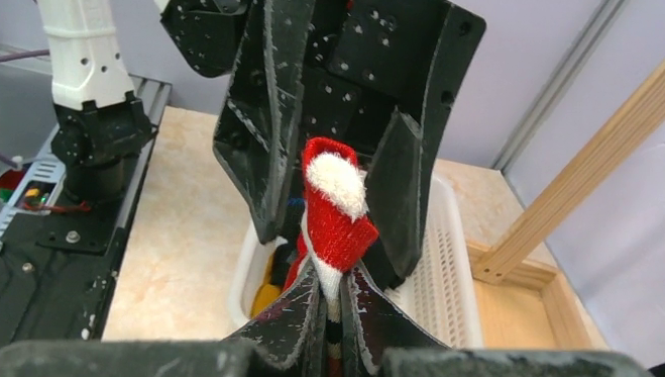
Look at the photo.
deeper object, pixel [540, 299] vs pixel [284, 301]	pixel [540, 299]
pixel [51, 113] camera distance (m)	0.657
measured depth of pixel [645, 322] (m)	0.634
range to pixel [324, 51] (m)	0.205
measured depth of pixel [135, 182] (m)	0.609
